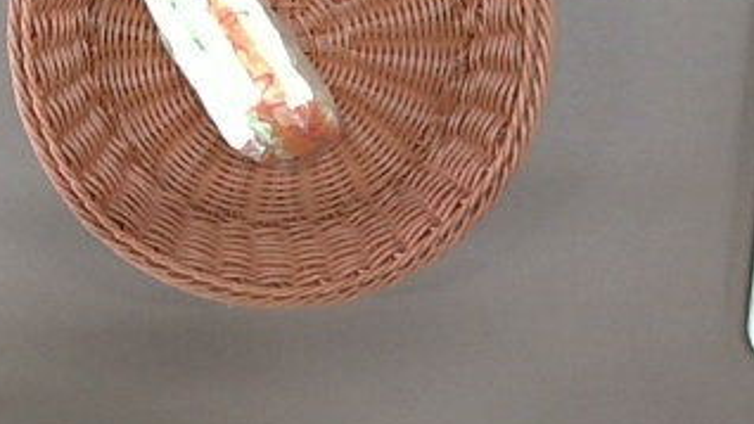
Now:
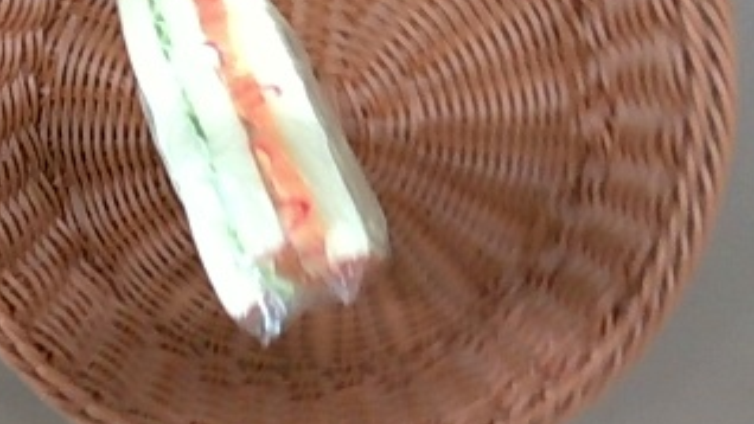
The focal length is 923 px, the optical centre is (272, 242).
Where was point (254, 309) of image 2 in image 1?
[249, 142]
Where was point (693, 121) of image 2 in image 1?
[525, 1]
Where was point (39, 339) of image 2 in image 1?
[113, 215]
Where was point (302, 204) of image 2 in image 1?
[268, 76]
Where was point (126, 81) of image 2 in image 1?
[149, 33]
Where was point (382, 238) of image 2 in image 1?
[328, 102]
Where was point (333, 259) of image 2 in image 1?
[292, 105]
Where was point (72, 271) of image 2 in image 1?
[128, 171]
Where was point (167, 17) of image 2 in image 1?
out of view
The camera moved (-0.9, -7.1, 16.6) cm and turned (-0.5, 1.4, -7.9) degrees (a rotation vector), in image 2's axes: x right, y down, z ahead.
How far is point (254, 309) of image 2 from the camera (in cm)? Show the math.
Same point in image 1: (249, 142)
Lens distortion: small
Without the rotation = (249, 142) rotated by (0.5, -1.4, 7.9) degrees = (241, 130)
Disparity in y = 130 - 309 = -179 px
Pixels from centre = 130 - 242 = -112 px
Depth = (focal length * move down - pixels from centre * move ahead) / disparity = (923 * (-7.1) - (-112) * 16.6) / (-179) = (-6553.3 - (-1859.2)) / (-179) = -4694.1 / (-179) = 26.2 cm
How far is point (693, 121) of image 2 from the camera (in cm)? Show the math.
Same point in image 1: (525, 1)
Lens distortion: small
Without the rotation = (525, 1) rotated by (0.5, -1.4, 7.9) degrees = (533, 29)
Disparity in x = 533 - 693 = -160 px
Pixels from centre = 533 - 272 = 261 px
Depth = (focal length * move right - pixels from centre * move ahead) / disparity = (923 * (-0.9) - 261 * 16.6) / (-160) = (-830.7 - 4332.6) / (-160) = -5163.3 / (-160) = 32.3 cm
